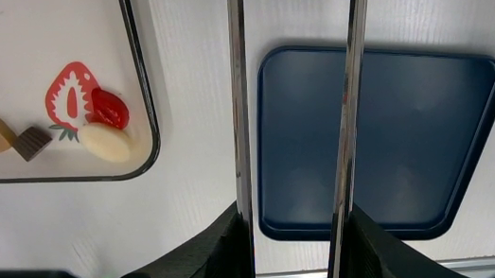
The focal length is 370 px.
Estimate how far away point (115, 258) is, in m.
0.374
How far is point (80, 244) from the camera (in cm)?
36.0
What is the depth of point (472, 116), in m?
0.300
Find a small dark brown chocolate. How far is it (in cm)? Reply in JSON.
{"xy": [32, 140], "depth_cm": 27.4}
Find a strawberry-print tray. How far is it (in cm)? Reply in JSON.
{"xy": [68, 41], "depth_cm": 24.7}
